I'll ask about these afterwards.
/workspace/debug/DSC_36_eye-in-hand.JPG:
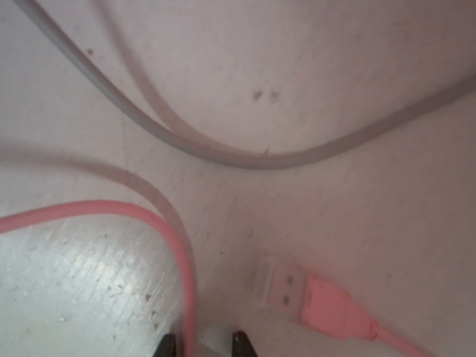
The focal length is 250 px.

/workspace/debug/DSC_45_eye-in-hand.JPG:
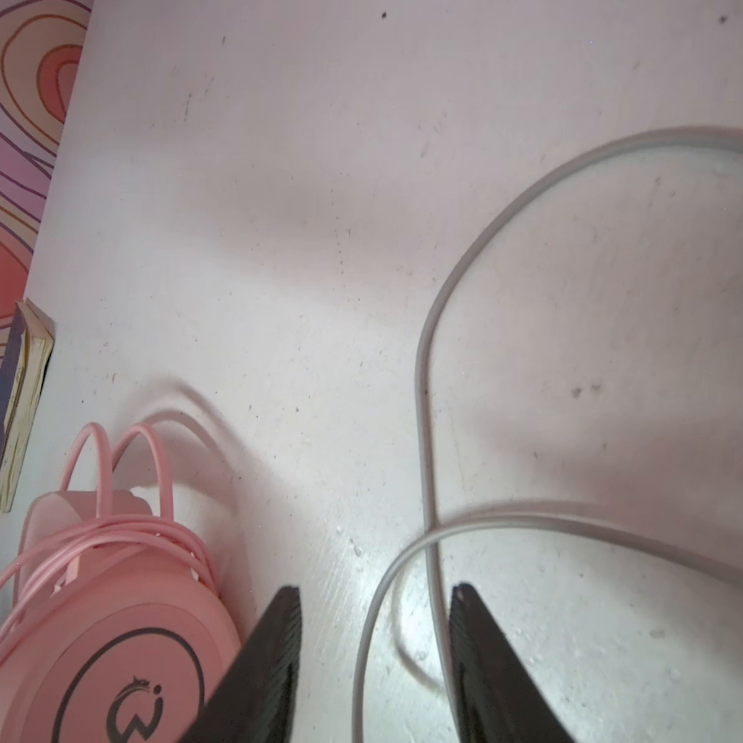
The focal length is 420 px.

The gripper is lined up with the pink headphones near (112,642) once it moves 10cm left and 7cm down.
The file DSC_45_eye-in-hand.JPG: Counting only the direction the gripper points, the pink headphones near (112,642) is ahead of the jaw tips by 4cm.
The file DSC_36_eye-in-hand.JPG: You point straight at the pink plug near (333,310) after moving 5cm right and 1cm up.
